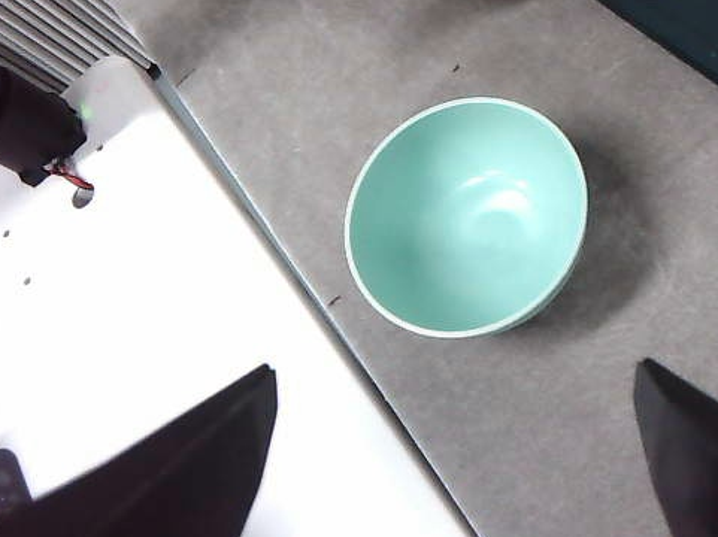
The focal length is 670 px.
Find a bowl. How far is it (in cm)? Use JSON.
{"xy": [466, 217], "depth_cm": 37.1}
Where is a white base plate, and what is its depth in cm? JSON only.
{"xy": [145, 312], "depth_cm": 42.9}
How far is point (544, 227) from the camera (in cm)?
35.4
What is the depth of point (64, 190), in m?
0.494
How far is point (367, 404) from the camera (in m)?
0.358
